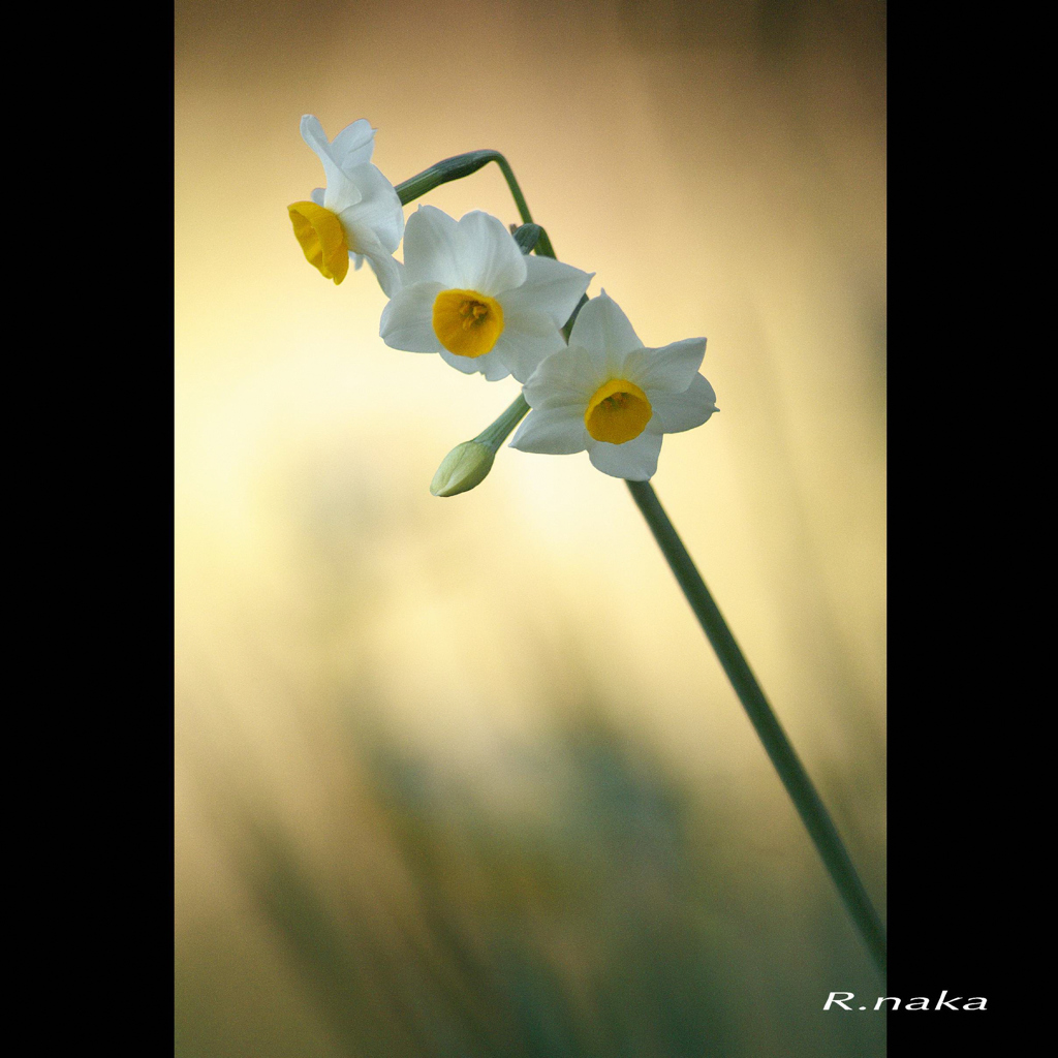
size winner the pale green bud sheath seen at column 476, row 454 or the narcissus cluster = the narcissus cluster
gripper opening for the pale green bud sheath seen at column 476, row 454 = 0.8 centimeters
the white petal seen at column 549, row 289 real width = 1.3 centimeters
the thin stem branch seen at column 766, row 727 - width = 0.5 centimeters
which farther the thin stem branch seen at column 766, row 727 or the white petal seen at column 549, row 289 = the thin stem branch
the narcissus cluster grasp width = 4.8 centimeters
